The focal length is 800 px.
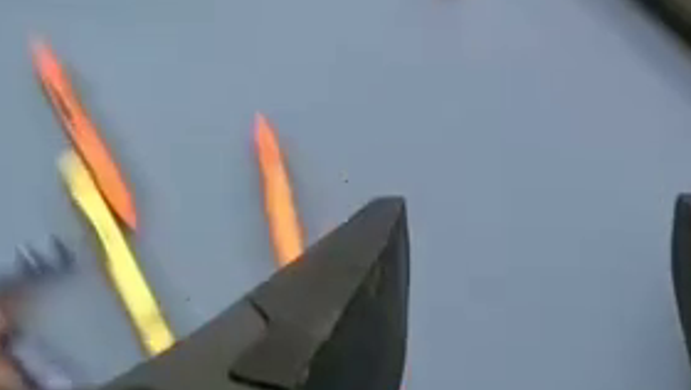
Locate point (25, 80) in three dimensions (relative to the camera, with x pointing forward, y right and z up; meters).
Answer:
(0.327, -0.121, 0.045)

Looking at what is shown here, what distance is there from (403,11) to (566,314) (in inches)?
6.58

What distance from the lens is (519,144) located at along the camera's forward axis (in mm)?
320

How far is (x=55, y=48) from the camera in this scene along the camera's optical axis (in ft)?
1.113

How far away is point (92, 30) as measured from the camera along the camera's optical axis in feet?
1.139

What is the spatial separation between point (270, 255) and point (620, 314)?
12.1cm

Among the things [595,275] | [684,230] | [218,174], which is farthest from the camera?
[218,174]

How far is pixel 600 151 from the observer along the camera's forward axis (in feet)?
1.049

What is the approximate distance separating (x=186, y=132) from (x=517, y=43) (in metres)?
0.152

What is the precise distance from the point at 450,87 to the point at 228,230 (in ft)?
0.373

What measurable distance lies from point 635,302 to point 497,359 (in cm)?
5.6

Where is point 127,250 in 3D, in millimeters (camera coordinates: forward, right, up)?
(273, -68, -17)

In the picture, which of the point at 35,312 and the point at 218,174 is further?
the point at 218,174

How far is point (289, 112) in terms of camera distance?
0.325 m

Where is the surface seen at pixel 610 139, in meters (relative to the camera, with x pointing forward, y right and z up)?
(0.324, 0.111, 0.023)

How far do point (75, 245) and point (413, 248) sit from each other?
0.365ft

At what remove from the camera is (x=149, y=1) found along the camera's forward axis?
0.363 meters

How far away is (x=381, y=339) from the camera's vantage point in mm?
88

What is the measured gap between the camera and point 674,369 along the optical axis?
0.853 feet

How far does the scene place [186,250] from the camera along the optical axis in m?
0.281

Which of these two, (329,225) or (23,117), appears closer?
(329,225)

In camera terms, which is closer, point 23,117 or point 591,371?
point 591,371

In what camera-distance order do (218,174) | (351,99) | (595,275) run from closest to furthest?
1. (595,275)
2. (218,174)
3. (351,99)
